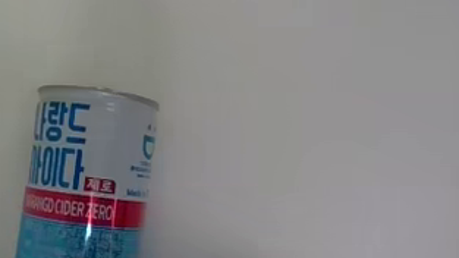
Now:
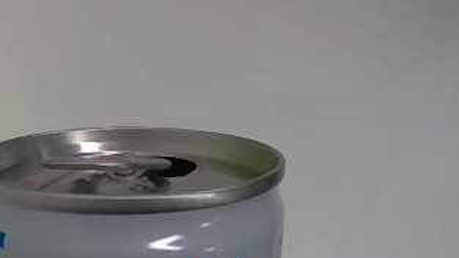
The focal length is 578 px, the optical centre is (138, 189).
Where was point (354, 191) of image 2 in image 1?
out of view
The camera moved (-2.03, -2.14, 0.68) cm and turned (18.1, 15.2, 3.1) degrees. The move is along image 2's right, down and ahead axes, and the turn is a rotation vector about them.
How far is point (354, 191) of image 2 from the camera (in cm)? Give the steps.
Same point in image 1: out of view, so can't triangulate
Estimated depth ≈ 25.5 cm
